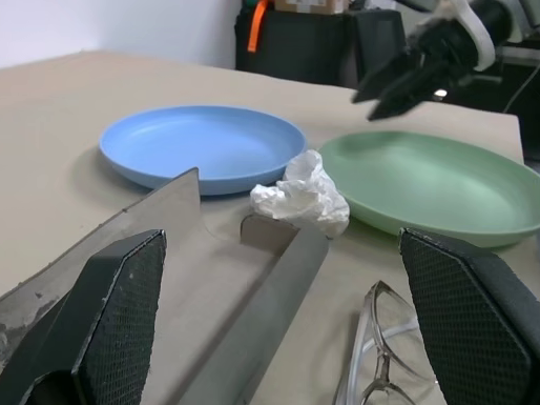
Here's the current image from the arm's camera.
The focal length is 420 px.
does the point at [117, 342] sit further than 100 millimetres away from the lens no
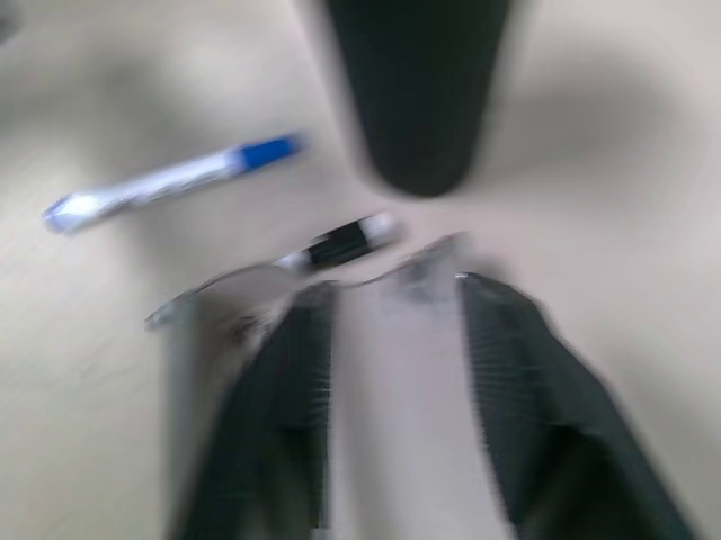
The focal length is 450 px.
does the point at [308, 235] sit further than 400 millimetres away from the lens no
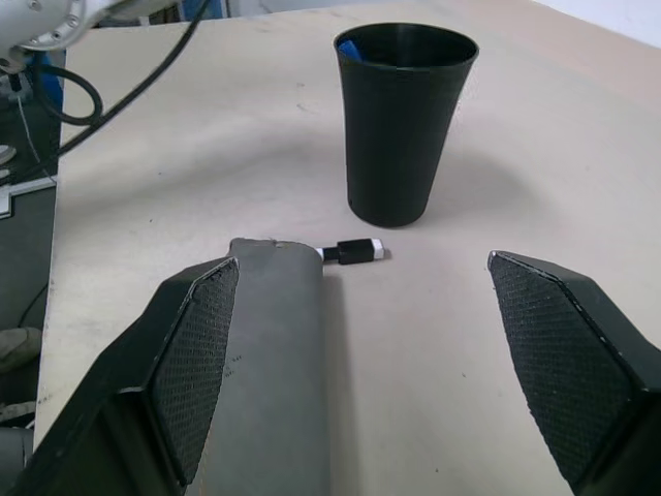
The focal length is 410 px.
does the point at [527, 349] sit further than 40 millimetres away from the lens yes
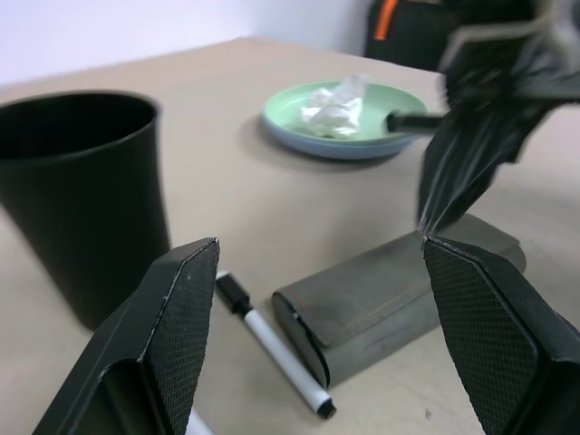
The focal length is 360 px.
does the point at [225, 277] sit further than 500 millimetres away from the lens no
